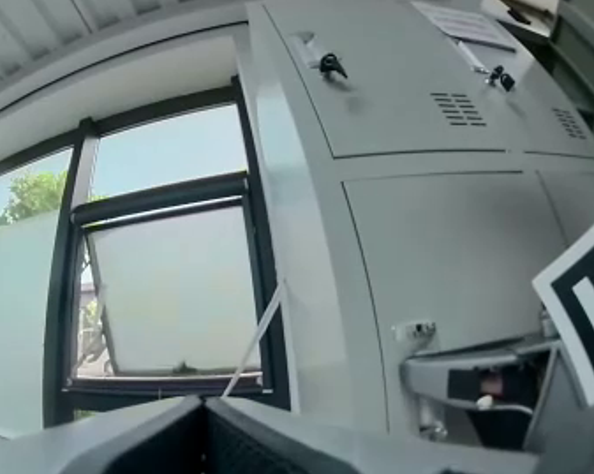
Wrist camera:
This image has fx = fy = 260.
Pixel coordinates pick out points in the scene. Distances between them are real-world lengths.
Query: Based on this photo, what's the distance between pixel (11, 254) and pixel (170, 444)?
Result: Best guess: 168.5 cm.
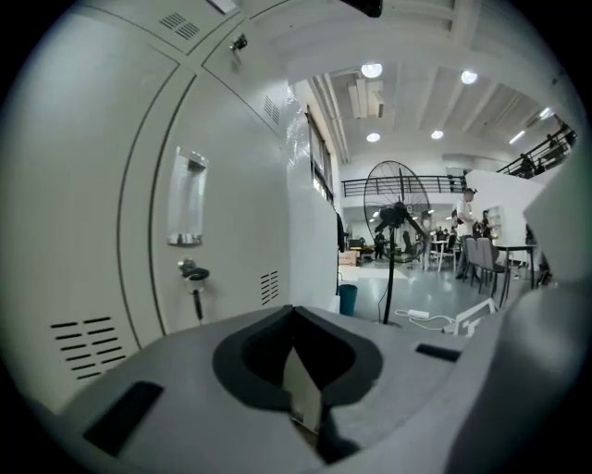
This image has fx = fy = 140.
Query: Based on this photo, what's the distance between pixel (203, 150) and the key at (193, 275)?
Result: Best guess: 15.4 cm.
